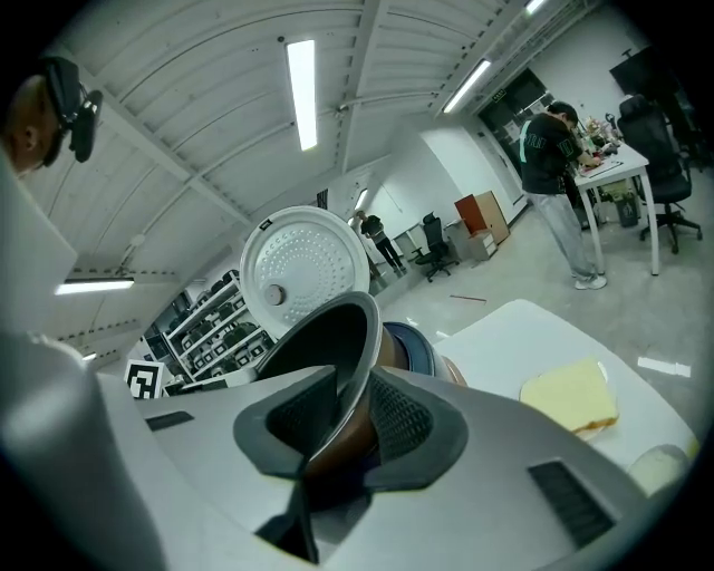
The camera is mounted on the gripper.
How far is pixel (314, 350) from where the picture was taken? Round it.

0.2 meters

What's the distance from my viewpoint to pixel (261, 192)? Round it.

2.3 meters

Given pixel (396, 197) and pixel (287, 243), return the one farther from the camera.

pixel (396, 197)

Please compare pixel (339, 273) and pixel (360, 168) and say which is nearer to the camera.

pixel (339, 273)

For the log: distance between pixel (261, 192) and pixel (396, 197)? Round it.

3.0 meters

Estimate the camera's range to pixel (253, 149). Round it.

1.5 meters

